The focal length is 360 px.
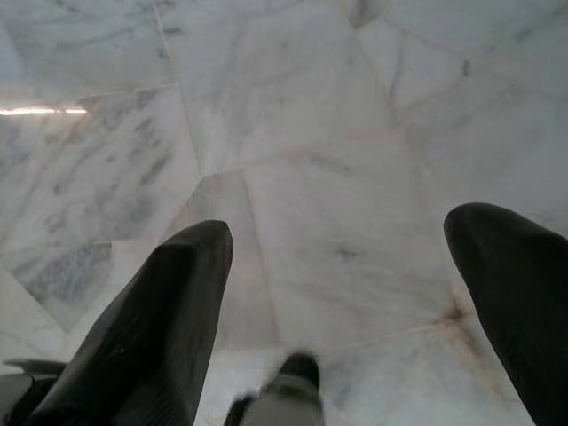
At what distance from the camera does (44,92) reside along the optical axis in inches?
32.36

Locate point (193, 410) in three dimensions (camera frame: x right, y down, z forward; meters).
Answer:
(-0.019, 0.043, 0.075)

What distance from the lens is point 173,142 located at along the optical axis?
0.740 meters

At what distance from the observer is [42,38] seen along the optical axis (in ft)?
2.790

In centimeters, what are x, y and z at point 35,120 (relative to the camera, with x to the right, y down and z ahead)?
(-56.1, -19.0, 80.6)

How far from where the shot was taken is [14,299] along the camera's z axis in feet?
2.350

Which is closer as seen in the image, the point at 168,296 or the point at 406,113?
the point at 168,296

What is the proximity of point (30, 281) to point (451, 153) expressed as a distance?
86.3 cm

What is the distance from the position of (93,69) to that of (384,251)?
2.444 ft

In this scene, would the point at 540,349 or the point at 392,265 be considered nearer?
the point at 540,349

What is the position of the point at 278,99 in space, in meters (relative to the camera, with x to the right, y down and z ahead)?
(-0.015, -0.214, 0.735)

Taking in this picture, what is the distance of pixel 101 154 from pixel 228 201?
0.977 feet

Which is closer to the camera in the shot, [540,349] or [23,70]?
[540,349]

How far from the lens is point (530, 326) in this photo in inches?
2.64

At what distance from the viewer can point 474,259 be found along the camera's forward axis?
8.6 centimetres

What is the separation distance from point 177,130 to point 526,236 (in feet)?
2.439

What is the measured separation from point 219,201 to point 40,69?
0.552m

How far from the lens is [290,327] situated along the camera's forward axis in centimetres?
64.4

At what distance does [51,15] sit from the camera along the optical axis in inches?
33.75

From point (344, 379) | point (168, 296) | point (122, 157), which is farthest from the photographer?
point (122, 157)

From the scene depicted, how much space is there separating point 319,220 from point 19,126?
27.56 inches

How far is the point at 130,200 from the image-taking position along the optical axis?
2.384ft

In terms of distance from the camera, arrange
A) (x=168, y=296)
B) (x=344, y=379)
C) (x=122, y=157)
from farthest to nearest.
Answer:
1. (x=122, y=157)
2. (x=344, y=379)
3. (x=168, y=296)
